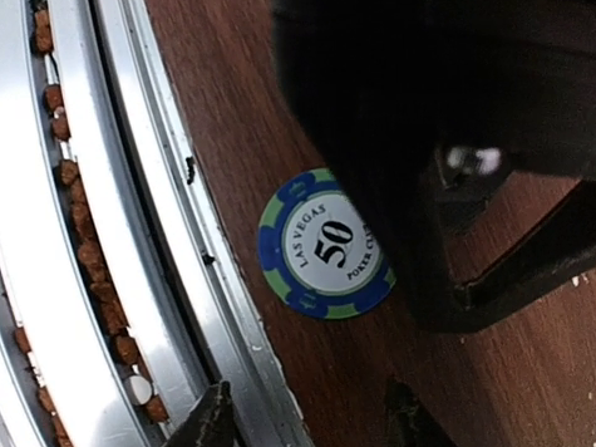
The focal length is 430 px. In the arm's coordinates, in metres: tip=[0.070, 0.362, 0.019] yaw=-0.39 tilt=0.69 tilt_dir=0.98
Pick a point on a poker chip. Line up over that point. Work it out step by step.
Poker chip: at (323, 260)
Where the gripper would land: (302, 394)
Gap right in the picture: about 0.006 m
Gap up in the picture: about 0.036 m
Picture right, in the arm's axes = (cos(yaw), sin(yaw)) = (cos(-0.39), sin(-0.39)) = (0.925, -0.380)
Picture up, in the arm's axes = (-sin(yaw), cos(yaw)) = (0.380, 0.925)
Move = gap right * picture right + gap up * picture up = 0.006 * (0.925, -0.380) + 0.036 * (0.380, 0.925) = (0.019, 0.031) m
New position = tip + move = (0.070, 0.362) + (0.019, 0.031) = (0.089, 0.393) m
Length of the move = sqrt(0.019^2 + 0.031^2) = 0.036 m
Lined up to begin with (within 0.02 m)? 0.036 >= 0.02, so no
